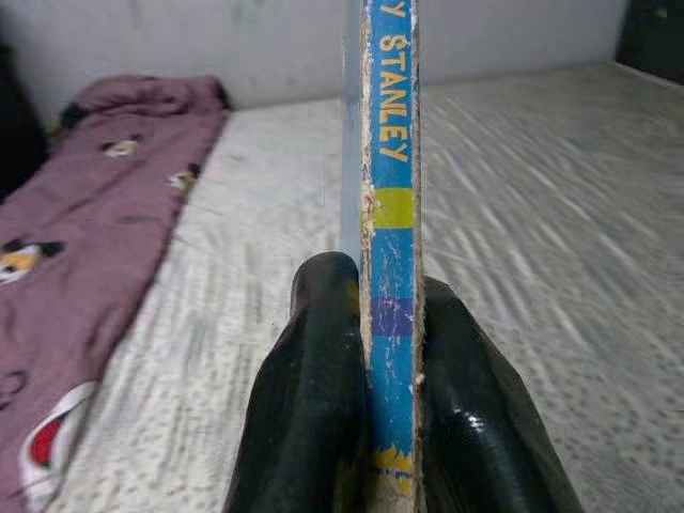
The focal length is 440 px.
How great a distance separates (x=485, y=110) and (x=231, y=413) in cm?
101.3

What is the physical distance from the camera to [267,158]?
3.430ft

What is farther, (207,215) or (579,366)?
(207,215)

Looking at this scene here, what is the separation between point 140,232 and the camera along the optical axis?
80.3 centimetres

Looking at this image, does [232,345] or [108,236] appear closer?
[232,345]

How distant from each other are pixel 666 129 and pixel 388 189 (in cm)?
117.8

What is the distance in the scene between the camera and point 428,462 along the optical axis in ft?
0.201

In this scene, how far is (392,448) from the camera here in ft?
0.202

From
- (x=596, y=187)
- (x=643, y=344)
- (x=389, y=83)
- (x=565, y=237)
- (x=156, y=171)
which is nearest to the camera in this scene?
(x=389, y=83)

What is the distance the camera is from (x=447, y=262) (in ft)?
2.181

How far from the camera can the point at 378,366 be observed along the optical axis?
0.063 meters

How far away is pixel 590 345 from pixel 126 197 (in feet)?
2.877

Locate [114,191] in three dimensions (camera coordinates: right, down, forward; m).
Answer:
(-0.497, -0.138, 0.934)

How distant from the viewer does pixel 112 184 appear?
0.964m

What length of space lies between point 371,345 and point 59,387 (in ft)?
1.948

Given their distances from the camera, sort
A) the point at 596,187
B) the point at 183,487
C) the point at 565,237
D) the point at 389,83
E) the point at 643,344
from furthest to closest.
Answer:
the point at 596,187 > the point at 565,237 > the point at 643,344 > the point at 183,487 > the point at 389,83

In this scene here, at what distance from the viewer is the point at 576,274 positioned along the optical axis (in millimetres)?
619

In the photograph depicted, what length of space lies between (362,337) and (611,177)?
92.8 cm

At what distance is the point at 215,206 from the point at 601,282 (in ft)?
2.286

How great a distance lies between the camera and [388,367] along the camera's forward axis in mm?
63

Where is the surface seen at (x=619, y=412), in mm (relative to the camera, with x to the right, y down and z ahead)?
(283, 161, 447)

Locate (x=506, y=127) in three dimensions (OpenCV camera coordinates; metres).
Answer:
(0.394, -0.314, 1.062)

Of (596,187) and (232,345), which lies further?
(596,187)
